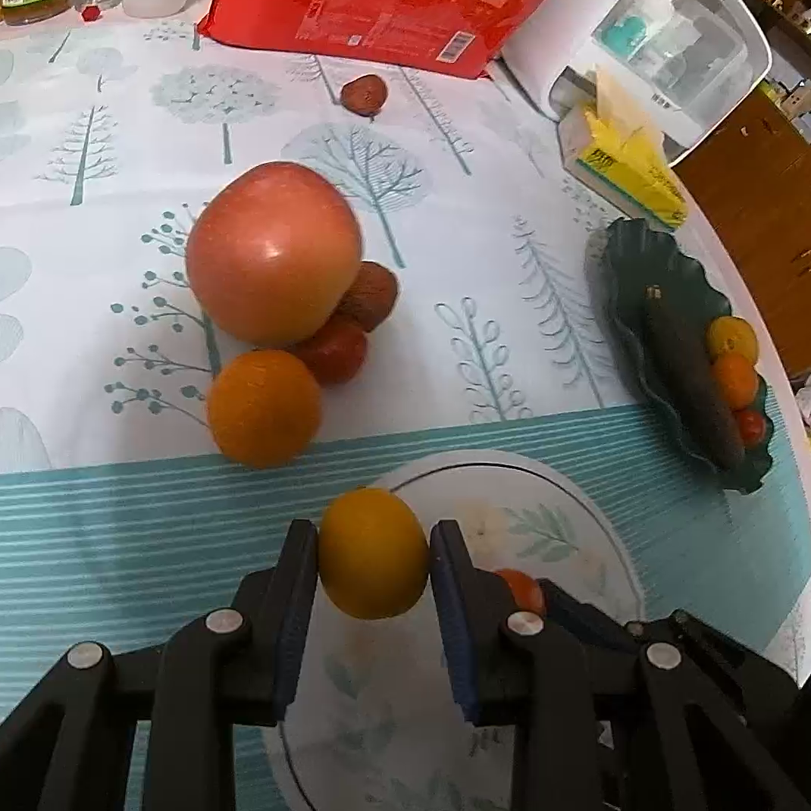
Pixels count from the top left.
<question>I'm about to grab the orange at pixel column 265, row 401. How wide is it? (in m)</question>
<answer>0.038 m</answer>
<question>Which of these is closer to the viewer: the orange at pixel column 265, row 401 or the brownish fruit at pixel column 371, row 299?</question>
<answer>The orange</answer>
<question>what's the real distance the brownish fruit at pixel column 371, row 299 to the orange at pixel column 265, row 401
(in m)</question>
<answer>0.068 m</answer>
